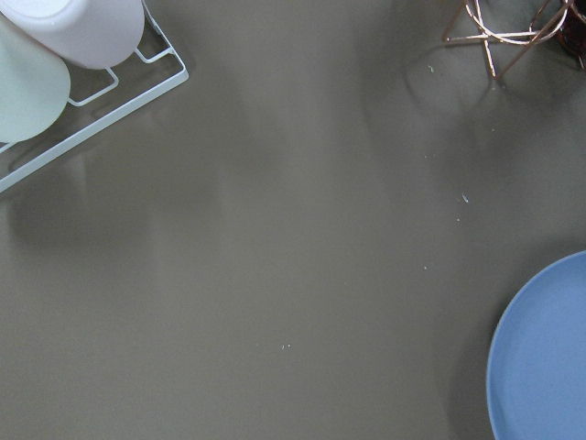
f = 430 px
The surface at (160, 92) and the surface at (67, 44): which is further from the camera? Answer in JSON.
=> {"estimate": "surface at (160, 92)"}
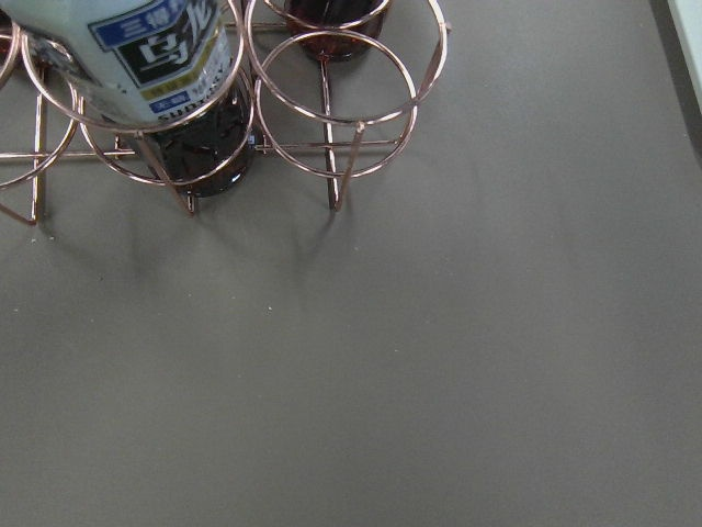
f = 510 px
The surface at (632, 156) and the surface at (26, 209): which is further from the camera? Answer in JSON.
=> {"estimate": "surface at (632, 156)"}
